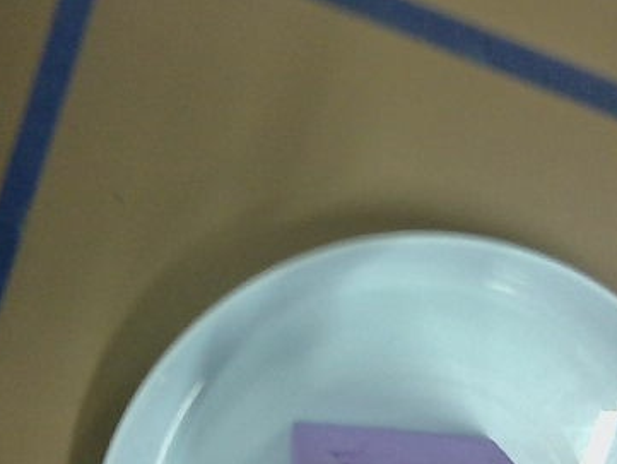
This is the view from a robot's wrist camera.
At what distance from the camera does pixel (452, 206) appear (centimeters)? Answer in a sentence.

Pixel (452, 206) is at a depth of 24.1 cm.

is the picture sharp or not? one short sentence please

it's pretty blurry and soft all over.

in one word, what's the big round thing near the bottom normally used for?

serving

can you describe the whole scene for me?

a pale blue round dish sits on a brown surface, with a flat-sided purple object inside it, partly cut off by the bottom edge. two dark blue strips run across the surface near the top and left.

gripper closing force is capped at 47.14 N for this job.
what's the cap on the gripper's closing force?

47.14 N

